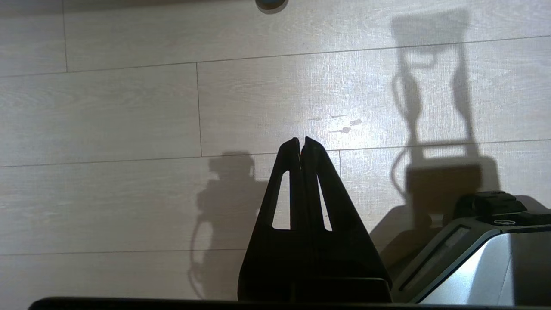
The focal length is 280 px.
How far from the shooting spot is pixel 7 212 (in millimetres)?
615

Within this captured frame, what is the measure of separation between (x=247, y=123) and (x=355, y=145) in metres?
0.227

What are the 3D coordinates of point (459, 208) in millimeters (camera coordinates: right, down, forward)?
(351, 99, 535)

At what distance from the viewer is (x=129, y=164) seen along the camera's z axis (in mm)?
597

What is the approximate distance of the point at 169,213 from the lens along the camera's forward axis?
59.4 centimetres

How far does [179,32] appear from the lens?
0.582 metres

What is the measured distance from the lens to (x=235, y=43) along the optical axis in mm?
576

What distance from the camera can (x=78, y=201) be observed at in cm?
60.6

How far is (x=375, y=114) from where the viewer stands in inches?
22.15

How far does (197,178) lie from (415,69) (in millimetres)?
496

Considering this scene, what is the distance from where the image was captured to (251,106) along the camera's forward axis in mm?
578

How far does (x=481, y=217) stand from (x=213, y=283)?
50.1 centimetres

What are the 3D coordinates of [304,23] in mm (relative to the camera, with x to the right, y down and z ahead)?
(55, -270, 566)

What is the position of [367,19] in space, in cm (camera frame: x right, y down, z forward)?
(18.1, -27.6, 55.7)

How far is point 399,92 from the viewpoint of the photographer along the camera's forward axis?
1.831ft

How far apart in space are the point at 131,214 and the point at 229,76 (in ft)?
1.197

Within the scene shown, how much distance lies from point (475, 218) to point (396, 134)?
233 mm

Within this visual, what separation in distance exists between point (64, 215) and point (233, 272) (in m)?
0.395
